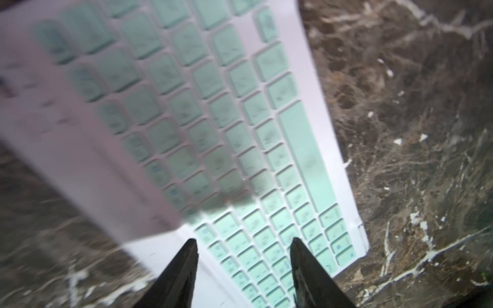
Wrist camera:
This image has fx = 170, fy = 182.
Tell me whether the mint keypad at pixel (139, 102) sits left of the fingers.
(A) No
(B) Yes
B

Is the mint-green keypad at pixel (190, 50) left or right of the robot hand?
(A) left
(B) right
A

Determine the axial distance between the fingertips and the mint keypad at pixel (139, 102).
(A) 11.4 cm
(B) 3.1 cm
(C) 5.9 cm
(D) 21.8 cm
B

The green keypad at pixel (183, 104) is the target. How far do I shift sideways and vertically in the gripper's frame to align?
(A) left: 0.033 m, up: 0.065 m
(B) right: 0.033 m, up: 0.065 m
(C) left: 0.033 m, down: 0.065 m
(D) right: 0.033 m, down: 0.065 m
A

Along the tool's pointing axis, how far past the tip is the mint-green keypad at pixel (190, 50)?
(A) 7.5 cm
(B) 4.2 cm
B

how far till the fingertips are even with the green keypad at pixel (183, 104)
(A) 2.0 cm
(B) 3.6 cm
B

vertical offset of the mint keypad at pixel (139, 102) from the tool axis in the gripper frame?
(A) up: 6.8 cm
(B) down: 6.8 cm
A

